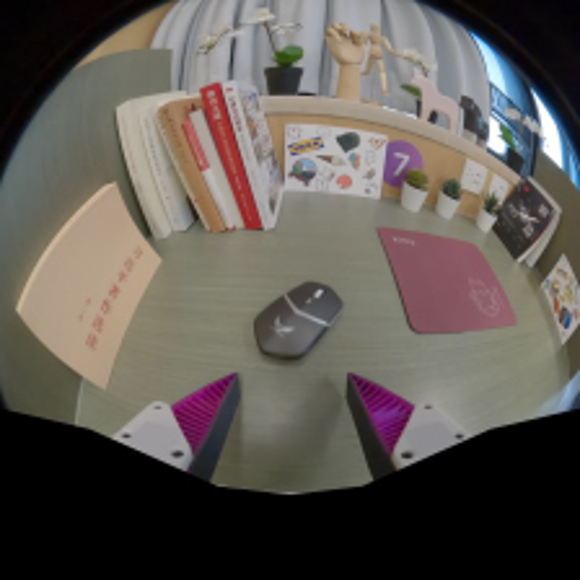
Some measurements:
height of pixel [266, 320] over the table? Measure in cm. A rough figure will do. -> Roughly 2 cm.
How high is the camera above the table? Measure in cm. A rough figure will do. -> Roughly 21 cm.
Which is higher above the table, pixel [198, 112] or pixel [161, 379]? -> Pixel [198, 112].
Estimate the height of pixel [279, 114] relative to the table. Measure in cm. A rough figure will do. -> Roughly 17 cm.
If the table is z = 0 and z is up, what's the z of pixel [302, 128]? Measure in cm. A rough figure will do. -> Roughly 14 cm.
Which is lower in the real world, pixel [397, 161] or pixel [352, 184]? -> Pixel [352, 184].
